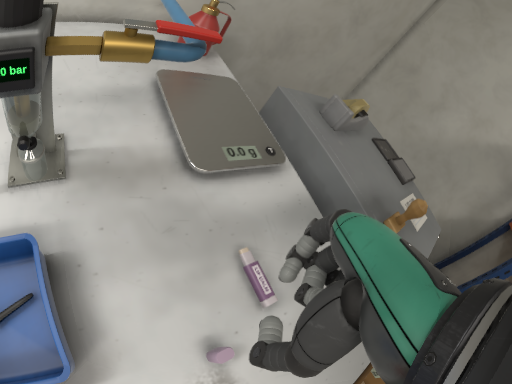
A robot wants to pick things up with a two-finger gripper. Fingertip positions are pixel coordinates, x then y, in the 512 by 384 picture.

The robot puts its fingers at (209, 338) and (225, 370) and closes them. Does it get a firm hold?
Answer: Yes

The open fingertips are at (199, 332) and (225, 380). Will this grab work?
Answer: Yes

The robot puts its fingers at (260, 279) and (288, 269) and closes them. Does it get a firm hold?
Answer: No

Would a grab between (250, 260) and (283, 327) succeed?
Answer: No

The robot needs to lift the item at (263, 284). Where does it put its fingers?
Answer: [[240, 284], [267, 271]]

